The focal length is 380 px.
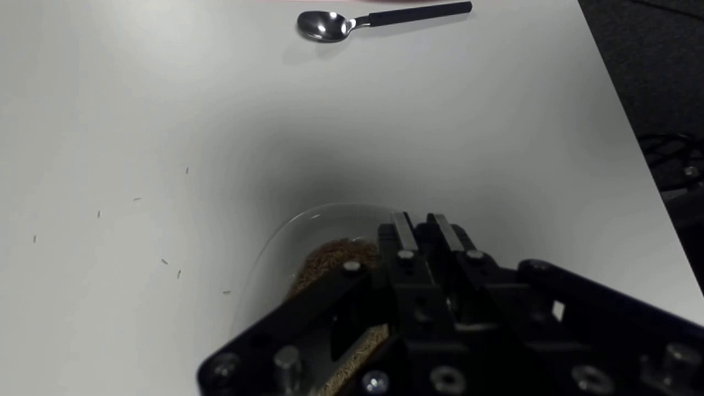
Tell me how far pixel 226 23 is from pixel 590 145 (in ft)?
1.33

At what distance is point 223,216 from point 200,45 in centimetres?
20.7

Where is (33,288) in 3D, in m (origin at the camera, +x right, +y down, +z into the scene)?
(-0.291, 0.085, 0.350)

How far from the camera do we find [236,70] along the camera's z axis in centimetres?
41.2

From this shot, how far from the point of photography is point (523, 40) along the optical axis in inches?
15.77

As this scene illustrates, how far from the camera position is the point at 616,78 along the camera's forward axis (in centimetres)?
123.2

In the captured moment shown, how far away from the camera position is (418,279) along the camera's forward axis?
11.1 centimetres

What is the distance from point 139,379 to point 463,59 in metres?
0.43

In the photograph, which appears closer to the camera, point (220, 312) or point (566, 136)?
point (220, 312)

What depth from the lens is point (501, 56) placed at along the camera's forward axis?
0.40m

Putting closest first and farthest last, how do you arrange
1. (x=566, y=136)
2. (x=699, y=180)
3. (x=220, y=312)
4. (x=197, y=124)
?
(x=220, y=312)
(x=566, y=136)
(x=197, y=124)
(x=699, y=180)

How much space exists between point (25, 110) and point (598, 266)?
59.7 cm

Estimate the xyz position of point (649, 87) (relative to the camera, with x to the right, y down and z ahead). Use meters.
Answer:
(0.973, -0.355, 1.211)

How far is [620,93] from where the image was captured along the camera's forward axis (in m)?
1.21

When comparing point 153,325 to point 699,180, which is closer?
point 153,325

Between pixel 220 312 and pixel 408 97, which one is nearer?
pixel 220 312

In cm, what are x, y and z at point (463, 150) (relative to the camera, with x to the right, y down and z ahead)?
(11.4, -4.5, 36.6)

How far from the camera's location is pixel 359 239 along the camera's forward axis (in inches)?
13.48

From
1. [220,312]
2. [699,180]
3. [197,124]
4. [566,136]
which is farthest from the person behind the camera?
[699,180]

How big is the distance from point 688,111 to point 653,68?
17.7 centimetres

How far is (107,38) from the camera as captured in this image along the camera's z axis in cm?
43.7

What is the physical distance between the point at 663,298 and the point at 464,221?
0.558 ft

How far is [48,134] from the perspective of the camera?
0.40 metres
